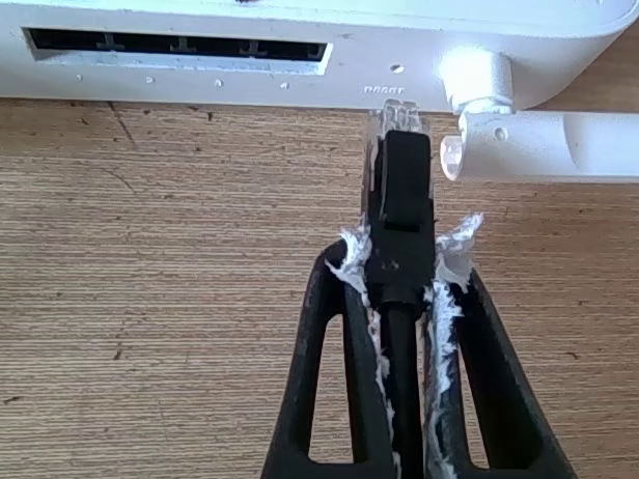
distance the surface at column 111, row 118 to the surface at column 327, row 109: 0.05 m.
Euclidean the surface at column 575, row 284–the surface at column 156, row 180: 0.10 m.
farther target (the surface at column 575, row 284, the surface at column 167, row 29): The surface at column 575, row 284.
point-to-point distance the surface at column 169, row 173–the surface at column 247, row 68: 0.03 m.
